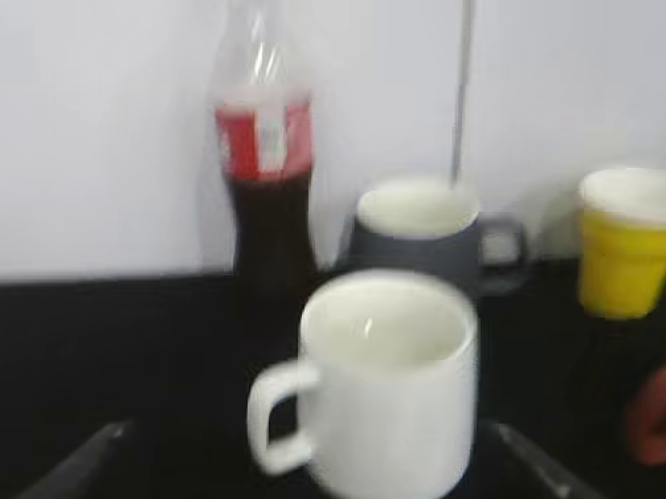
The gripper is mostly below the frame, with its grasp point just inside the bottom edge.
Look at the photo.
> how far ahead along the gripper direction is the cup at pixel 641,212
Around 30.6 centimetres to go.
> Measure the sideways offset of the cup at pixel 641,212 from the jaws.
Looks like 21.8 centimetres to the right.
